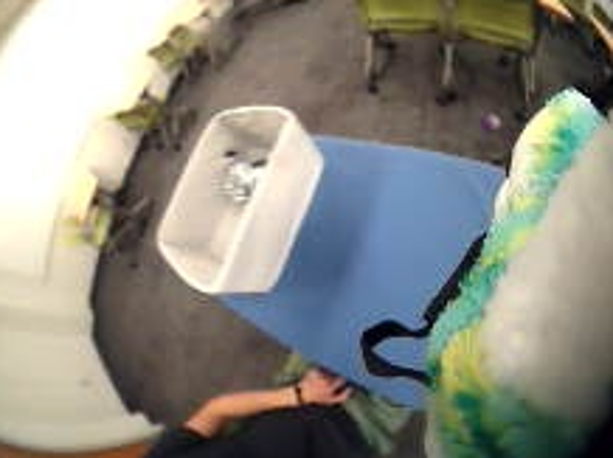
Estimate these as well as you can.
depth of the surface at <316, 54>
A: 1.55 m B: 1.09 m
A

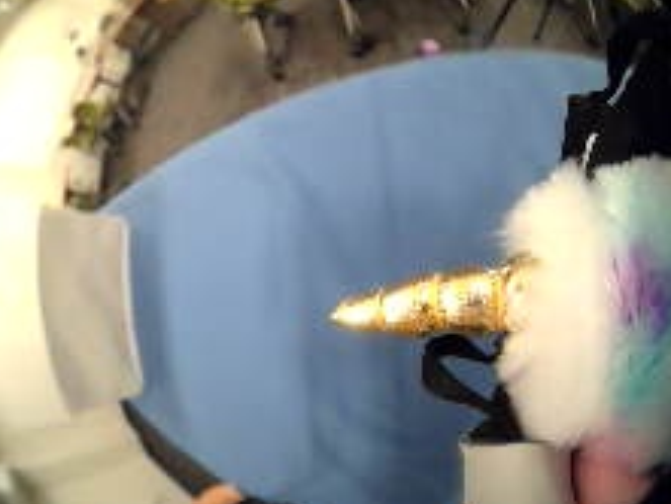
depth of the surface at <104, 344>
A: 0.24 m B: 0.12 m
A

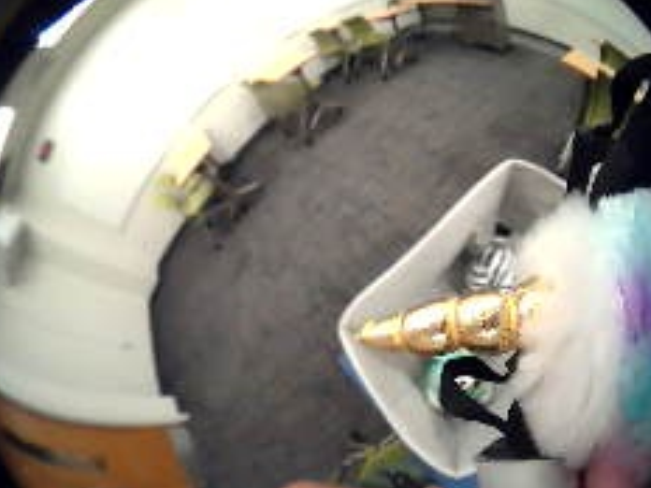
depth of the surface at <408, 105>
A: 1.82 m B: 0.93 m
A

